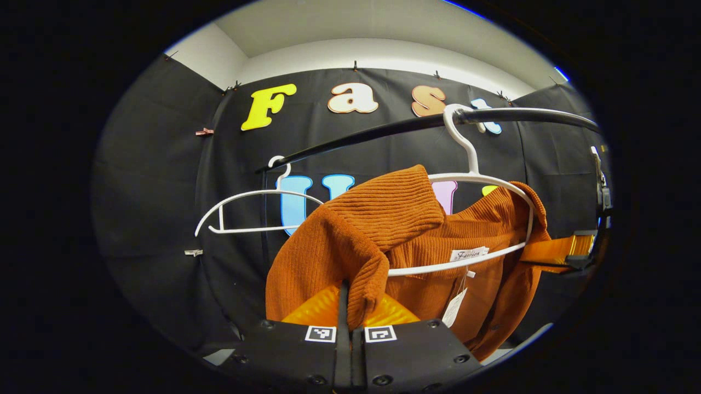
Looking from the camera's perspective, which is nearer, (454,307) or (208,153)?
(454,307)

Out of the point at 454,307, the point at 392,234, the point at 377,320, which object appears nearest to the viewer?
the point at 377,320

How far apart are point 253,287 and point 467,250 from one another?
0.918m

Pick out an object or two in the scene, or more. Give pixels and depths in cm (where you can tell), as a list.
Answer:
- black rail [383, 132]: 20.9 cm
- paper tag [455, 306]: 16.7 cm
- empty white hanger [246, 210]
- orange ribbed sweater [383, 225]: 11.3 cm

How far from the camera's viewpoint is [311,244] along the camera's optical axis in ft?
0.405

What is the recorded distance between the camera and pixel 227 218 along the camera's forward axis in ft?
2.244

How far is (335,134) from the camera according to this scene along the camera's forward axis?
710 millimetres

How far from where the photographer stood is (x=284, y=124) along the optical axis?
0.707 meters

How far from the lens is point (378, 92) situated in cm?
71.6

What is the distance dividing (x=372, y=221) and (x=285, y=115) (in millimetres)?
832

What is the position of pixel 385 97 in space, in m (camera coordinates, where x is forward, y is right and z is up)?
(0.710, 0.169, 0.575)

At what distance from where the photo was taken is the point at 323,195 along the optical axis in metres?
0.686

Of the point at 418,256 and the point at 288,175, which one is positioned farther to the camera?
the point at 288,175

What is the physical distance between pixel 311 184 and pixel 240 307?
89.4cm

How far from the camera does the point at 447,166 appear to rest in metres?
0.649

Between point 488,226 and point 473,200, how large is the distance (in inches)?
22.85

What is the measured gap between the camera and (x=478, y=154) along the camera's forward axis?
2.104ft

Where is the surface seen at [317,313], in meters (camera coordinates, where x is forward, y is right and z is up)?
(0.083, -0.020, -0.077)
